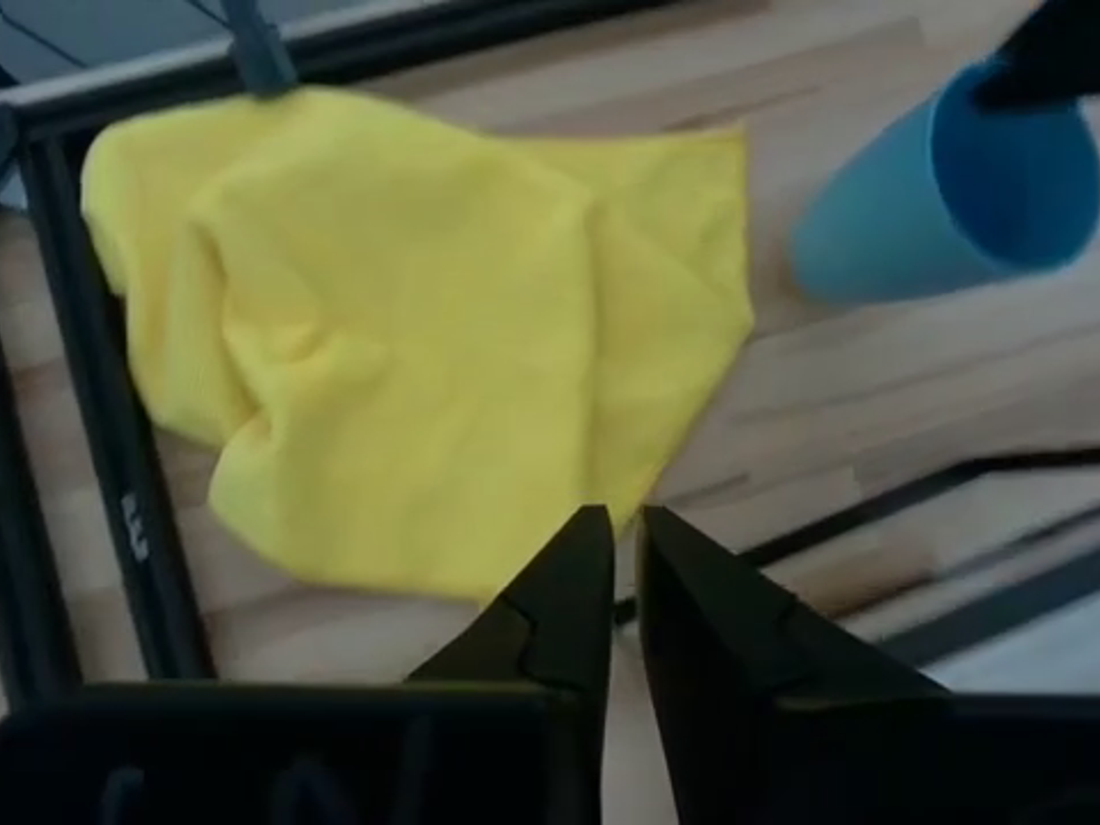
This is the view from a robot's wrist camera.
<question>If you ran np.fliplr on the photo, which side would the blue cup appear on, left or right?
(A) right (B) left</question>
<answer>(B) left</answer>
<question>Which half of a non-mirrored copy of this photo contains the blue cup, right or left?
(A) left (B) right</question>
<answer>(B) right</answer>
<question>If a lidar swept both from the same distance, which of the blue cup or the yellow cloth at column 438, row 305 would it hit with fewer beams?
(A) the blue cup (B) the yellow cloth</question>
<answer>(A) the blue cup</answer>
